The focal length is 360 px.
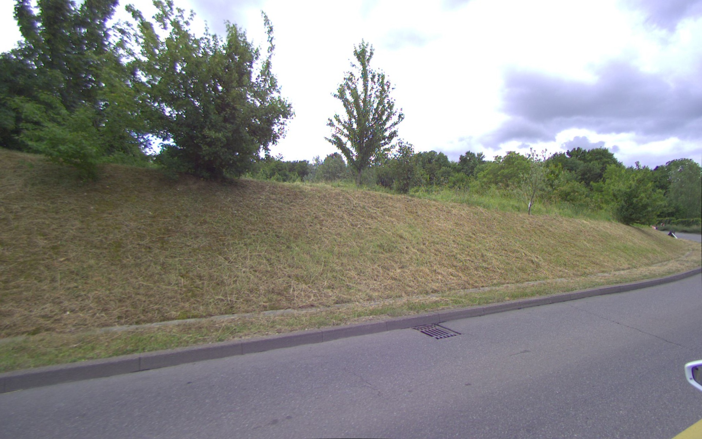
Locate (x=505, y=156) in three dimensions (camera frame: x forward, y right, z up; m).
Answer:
(65.08, 27.38, 11.49)

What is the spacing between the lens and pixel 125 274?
550 cm

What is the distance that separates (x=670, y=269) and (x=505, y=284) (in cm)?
782

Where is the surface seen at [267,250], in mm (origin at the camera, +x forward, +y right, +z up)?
(7133, -1702, -534)

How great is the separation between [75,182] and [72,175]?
0.21 metres

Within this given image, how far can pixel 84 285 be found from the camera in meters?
5.12

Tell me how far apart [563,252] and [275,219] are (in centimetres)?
967

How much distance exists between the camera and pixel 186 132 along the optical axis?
852 cm

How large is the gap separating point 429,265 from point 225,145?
5.39 metres

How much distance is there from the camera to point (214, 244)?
6.79 meters

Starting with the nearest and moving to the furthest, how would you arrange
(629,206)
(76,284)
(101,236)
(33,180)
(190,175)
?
(76,284), (101,236), (33,180), (190,175), (629,206)

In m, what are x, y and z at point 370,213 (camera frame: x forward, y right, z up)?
(9.83, 0.46, 0.22)

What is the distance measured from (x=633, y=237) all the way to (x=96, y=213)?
21.3 m

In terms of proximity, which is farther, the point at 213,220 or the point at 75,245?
the point at 213,220

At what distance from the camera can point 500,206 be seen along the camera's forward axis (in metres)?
14.2

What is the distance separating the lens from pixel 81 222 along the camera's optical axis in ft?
20.3

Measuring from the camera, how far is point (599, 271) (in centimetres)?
1056

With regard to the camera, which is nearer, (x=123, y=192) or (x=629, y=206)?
(x=123, y=192)

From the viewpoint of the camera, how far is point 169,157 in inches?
338

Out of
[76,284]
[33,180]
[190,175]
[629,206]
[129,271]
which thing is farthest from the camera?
[629,206]

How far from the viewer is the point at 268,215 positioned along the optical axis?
8265 millimetres

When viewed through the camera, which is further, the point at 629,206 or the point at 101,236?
the point at 629,206

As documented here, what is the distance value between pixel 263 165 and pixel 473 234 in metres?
6.95
